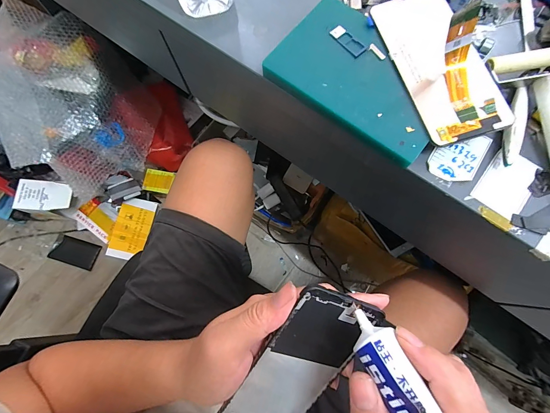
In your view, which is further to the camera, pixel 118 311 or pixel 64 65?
pixel 64 65

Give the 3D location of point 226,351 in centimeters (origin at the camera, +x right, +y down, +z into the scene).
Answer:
(-3.3, 9.8, 18.4)

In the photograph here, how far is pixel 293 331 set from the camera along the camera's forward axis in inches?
7.72

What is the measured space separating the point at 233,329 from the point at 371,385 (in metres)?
0.093

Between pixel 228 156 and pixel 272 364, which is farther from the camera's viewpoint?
pixel 228 156

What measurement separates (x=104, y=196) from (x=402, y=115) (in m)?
1.048

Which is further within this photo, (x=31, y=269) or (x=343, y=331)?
(x=31, y=269)

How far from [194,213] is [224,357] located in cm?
25.5

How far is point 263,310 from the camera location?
187mm

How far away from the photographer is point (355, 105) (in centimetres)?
24.3

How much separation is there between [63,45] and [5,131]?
250mm

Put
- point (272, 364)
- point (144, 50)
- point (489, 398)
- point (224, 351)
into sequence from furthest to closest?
point (489, 398), point (144, 50), point (272, 364), point (224, 351)

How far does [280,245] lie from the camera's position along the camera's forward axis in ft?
3.100

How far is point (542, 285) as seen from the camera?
0.600m

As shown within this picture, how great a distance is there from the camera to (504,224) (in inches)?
8.95

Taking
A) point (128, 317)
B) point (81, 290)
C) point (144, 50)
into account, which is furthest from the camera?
point (81, 290)

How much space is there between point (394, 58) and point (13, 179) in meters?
1.139

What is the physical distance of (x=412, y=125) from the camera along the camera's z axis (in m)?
0.235

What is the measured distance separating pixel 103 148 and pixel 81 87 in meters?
0.153

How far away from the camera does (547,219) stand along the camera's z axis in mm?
226

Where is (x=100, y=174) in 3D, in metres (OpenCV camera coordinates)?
(-0.485, -0.089, 0.750)

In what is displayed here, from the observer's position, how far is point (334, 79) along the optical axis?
0.249 meters

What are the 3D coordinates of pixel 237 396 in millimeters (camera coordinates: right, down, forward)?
(-29, 150, 213)
